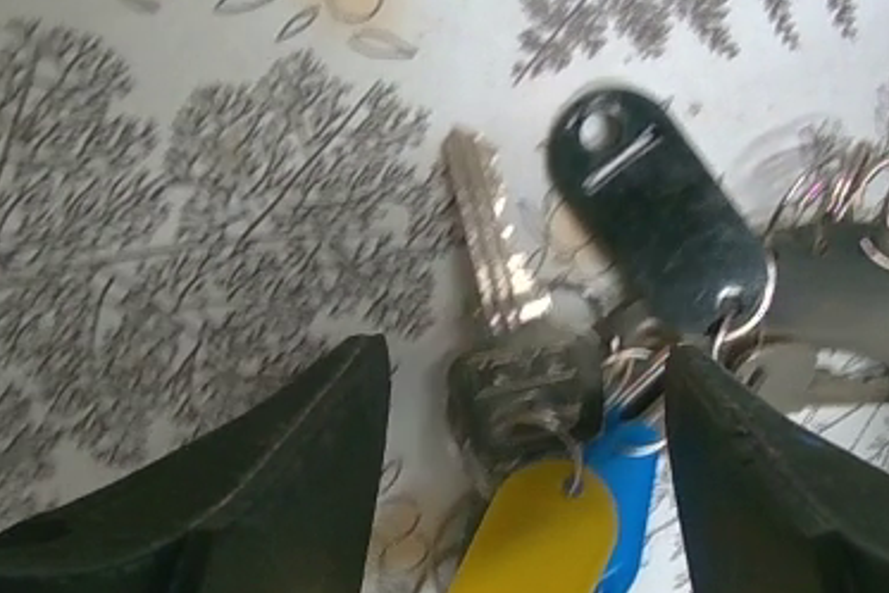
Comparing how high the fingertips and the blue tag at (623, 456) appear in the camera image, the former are higher.
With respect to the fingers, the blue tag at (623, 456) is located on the right.
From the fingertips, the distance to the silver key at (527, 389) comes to 4 mm.
